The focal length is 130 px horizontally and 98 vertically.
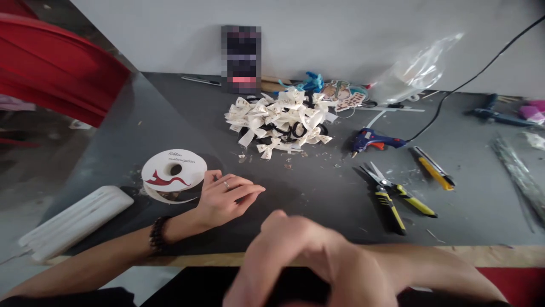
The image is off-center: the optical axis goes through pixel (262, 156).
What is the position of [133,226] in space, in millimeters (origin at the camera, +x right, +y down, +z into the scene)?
(-235, 169, 246)

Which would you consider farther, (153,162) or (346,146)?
(346,146)

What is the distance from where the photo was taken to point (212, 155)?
32.1cm

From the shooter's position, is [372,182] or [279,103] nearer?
[279,103]

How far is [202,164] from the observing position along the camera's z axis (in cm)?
28.9

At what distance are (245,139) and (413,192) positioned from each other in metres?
0.44

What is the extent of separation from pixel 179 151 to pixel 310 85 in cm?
41.7

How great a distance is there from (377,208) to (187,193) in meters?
0.42

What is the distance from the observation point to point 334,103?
32.4cm

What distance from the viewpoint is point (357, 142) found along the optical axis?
338mm

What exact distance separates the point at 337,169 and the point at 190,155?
1.125ft

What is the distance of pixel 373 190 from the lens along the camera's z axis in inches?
12.50

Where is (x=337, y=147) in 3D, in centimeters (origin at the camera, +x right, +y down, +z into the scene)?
(19.7, -3.4, 35.3)

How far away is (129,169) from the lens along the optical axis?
296 mm

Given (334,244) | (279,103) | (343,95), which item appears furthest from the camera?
(343,95)

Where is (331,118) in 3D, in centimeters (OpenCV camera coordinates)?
(19.4, -14.3, 37.9)

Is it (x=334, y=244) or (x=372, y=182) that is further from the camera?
(x=372, y=182)

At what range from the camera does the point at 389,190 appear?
0.31 m

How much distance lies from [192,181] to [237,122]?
0.646 ft

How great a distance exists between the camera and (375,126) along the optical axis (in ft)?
1.28

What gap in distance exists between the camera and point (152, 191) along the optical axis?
0.27m

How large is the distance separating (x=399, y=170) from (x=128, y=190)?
0.64 meters

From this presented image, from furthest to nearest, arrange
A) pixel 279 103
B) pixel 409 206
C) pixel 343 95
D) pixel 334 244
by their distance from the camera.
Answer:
1. pixel 343 95
2. pixel 409 206
3. pixel 279 103
4. pixel 334 244
